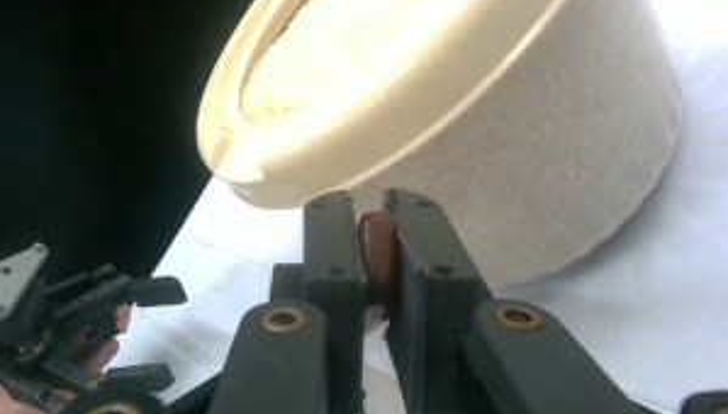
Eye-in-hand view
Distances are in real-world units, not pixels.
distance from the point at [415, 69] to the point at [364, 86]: 1.6 centimeters
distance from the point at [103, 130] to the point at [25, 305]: 87.2 centimeters
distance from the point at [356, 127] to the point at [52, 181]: 109.1 centimeters
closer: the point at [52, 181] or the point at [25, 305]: the point at [25, 305]
